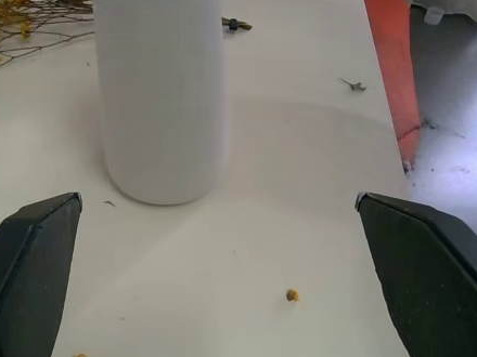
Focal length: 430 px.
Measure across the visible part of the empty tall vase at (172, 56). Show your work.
Physical size ~ 6.7 cm
Edges: (97, 62), (223, 53)
Apparent size = sqrt((223 - 97)**2 + (62 - 53)**2) = 126 px
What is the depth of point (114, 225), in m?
0.27
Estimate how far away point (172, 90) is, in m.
0.21
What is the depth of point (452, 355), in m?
0.07
